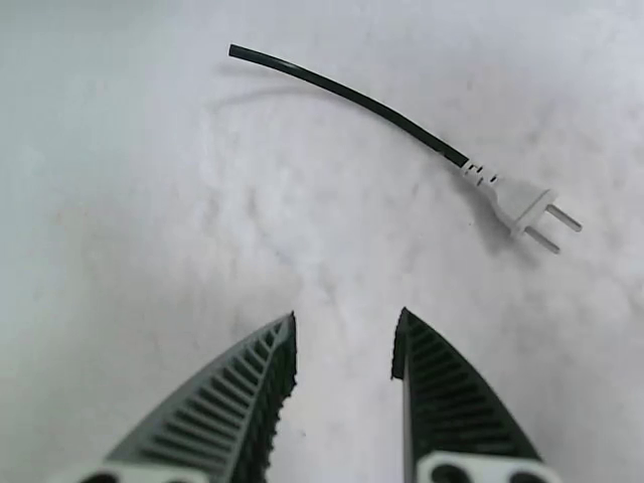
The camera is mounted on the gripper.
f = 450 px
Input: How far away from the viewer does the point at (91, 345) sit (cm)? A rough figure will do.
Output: 20 cm.
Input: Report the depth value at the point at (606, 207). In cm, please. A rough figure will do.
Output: 19 cm.
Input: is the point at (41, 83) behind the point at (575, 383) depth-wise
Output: Yes.
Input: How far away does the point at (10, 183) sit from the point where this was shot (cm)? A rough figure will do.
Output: 24 cm.
